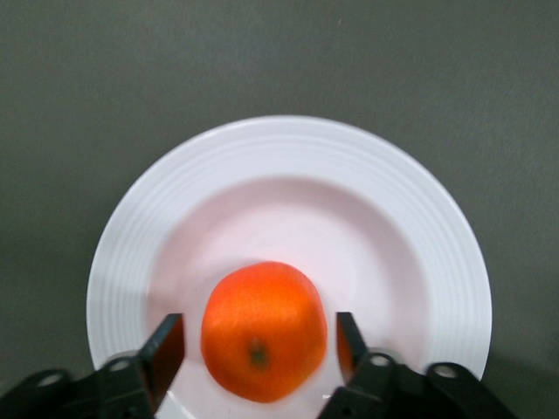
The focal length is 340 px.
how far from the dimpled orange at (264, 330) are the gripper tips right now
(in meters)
0.020 meters
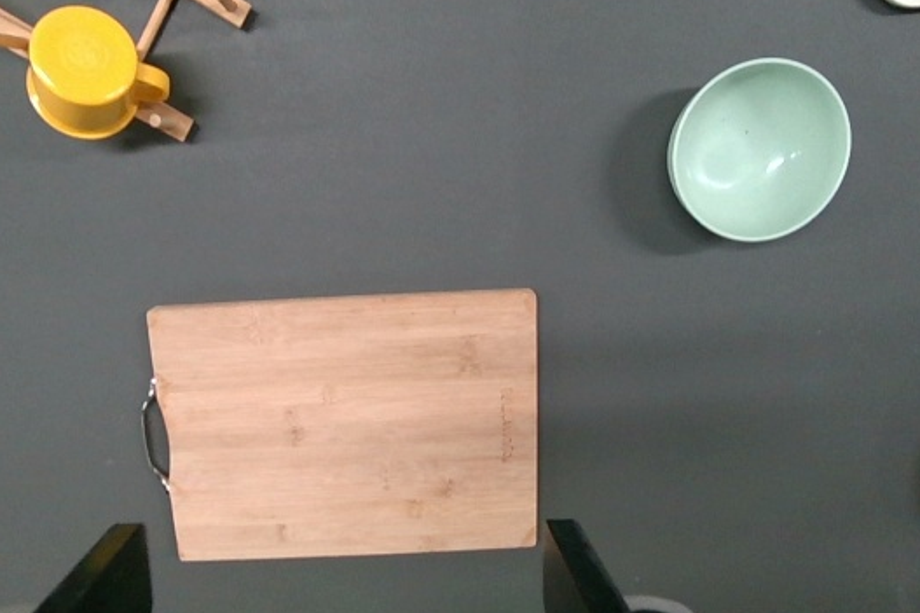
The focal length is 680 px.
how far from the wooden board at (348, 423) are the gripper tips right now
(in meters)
0.433 meters
